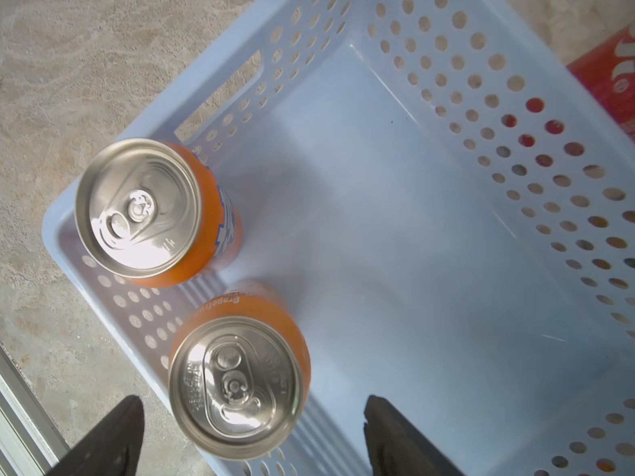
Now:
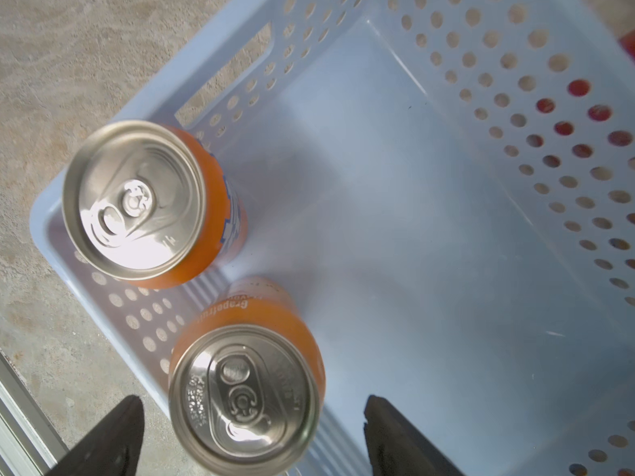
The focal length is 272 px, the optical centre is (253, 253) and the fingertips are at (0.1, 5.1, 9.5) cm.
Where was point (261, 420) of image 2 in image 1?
[252, 403]
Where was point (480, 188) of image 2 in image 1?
[459, 196]
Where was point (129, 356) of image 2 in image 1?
[132, 352]
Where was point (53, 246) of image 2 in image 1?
[63, 251]
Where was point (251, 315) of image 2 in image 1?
[243, 308]
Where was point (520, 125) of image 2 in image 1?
[489, 138]
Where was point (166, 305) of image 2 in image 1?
[166, 308]
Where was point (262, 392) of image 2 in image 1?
[252, 377]
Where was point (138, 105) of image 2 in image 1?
[142, 123]
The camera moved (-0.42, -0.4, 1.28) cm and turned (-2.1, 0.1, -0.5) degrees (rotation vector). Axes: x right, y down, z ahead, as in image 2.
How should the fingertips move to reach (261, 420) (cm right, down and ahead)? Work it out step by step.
In image 1: (252, 403)
Lens distortion: small
Corrected for the turn = (252, 403) rotated by (2.1, -0.1, 0.5) degrees = (250, 390)
Shift in y = 390 - 420 = -30 px
Pixels from centre = 390 - 253 = 137 px
Depth = (focal length · move down - pixels from centre · move ahead) / shift = (272 · (-0.4) - 137 · 1.28) / (-30) = (-108.8 - 175.36) / (-30) = -284.16 / (-30) = 9.5 cm
Right of the camera ≈ 0.3 cm
Down from the camera ≈ 5.4 cm
Offset = (right, down, depth) - fingertips = (0.3, 5.4, 9.5) - (0.1, 5.1, 9.5) = (0.2, 0.3, 0.0) cm
Would the fingertips close on that exact spot? yes
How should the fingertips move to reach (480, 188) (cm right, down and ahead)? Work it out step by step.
In image 1: (459, 196)
Lens distortion: small
Corrected for the turn = (459, 196) rotated by (2.1, -0.1, 0.5) degrees = (460, 187)
Shift in x = 460 - 480 = -20 px
Pixels from centre = 460 - 253 = 207 px
Depth = (focal length · move right - pixels from centre · move ahead) / shift = (272 · (-0.42) - 207 · 1.28) / (-20) = (-114.24 - 264.96) / (-20) = -379.2 / (-20) = 19.0 cm
Right of the camera ≈ 15.9 cm
Down from the camera ≈ -4.2 cm
Offset = (right, down, depth) - fingertips = (15.9, -4.2, 19.0) - (0.1, 5.1, 9.5) = (15.8, -9.3, 9.5) cm
Would the fingertips close on that exact spot? no
